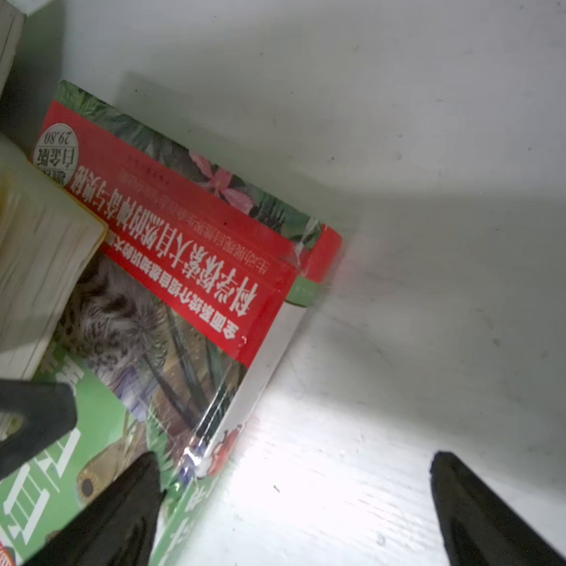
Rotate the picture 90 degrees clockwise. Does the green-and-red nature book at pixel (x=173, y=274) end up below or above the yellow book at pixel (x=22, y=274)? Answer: Below.
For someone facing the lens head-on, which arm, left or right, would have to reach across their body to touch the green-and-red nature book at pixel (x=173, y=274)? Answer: Left.
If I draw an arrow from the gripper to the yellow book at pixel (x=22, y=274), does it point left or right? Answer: Left.
